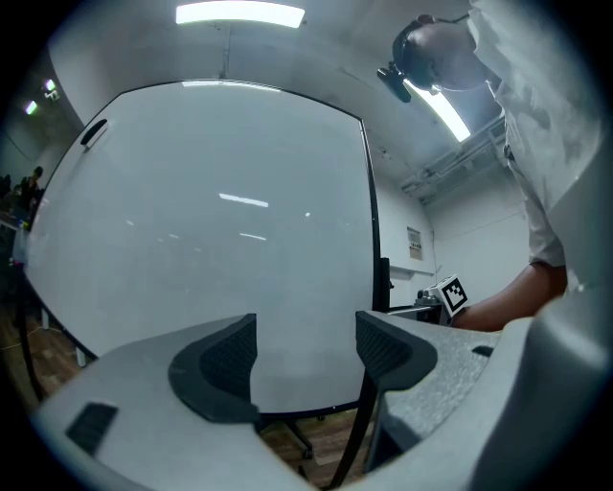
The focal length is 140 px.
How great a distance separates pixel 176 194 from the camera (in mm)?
193

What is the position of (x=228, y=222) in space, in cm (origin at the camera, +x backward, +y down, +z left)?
(-21.6, -3.5, 12.9)

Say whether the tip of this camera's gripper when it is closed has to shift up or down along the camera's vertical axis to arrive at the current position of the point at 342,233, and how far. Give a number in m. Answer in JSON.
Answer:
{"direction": "up", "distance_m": 0.074}

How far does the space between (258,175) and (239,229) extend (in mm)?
114

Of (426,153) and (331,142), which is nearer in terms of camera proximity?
(331,142)

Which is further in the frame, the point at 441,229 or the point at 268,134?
the point at 441,229

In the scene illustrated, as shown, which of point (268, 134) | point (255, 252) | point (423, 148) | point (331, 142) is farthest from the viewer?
point (423, 148)

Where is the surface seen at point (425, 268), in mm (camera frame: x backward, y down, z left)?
(-2343, 490, -2278)

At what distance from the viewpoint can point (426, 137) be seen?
1695 mm

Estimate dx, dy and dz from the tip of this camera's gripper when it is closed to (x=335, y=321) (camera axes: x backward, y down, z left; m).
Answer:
(-0.131, 0.088, -0.042)

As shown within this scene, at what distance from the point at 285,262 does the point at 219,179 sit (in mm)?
191

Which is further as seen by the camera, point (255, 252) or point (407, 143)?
point (407, 143)

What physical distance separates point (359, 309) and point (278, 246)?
19.9 centimetres

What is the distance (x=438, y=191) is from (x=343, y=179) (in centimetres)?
375.2

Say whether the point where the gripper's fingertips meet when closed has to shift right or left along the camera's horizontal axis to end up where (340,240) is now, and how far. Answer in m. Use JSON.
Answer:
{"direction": "right", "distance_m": 0.056}

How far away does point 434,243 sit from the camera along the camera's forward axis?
262.1cm

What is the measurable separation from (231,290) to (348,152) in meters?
0.43

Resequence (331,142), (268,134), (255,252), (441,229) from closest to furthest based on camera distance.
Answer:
(255,252)
(268,134)
(331,142)
(441,229)

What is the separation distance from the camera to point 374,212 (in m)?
0.34

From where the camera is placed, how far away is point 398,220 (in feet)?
7.73

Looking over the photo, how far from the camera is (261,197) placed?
0.805 feet

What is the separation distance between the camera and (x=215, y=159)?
230 mm

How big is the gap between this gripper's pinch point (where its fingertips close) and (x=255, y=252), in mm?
149

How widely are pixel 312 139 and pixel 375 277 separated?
0.37 metres

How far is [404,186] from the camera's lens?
2.59m

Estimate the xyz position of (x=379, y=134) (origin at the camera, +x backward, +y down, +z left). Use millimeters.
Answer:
(-1912, -1797, -1176)

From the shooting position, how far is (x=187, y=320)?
161mm
